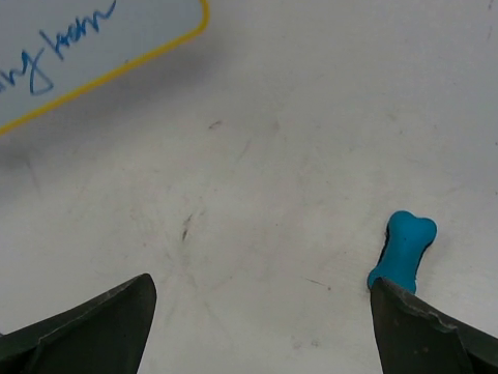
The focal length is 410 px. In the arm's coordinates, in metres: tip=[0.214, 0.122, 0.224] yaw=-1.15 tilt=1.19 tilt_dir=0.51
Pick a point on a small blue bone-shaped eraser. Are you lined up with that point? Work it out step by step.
Small blue bone-shaped eraser: at (410, 234)
Spot straight below the gripper: (323, 330)
Gap right in the picture ≈ 0.075 m
Gap up in the picture ≈ 0.074 m
Picture right, in the arm's axes = (cos(yaw), sin(yaw)) = (cos(-1.15), sin(-1.15)) = (0.408, -0.913)
Picture up, in the arm's axes = (-sin(yaw), cos(yaw)) = (0.913, 0.408)
Move = gap right * picture right + gap up * picture up = 0.075 * (0.408, -0.913) + 0.074 * (0.913, 0.408) = (0.098, -0.038) m
Goal = tip + move = (0.214, 0.122) + (0.098, -0.038) = (0.312, 0.084) m
Length of the move = sqrt(0.098^2 + (-0.038)^2) = 0.105 m
Lined up (within 0.02 m)? 0.105 >= 0.02, so no
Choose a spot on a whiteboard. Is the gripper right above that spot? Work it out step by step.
Whiteboard: at (28, 48)
Spot straight below the gripper: (323, 330)
Gap right in the picture ≈ -0.221 m
Gap up in the picture ≈ 0.216 m
Picture right, in the arm's axes = (cos(yaw), sin(yaw)) = (cos(-1.15), sin(-1.15)) = (0.408, -0.913)
Picture up, in the arm's axes = (-sin(yaw), cos(yaw)) = (0.913, 0.408)
Move = gap right * picture right + gap up * picture up = -0.221 * (0.408, -0.913) + 0.216 * (0.913, 0.408) = (0.107, 0.290) m
Goal = tip + move = (0.214, 0.122) + (0.107, 0.290) = (0.321, 0.412) m
Length of the move = sqrt(0.107^2 + 0.290^2) = 0.309 m
Lined up (within 0.02 m)? 0.309 >= 0.02, so no
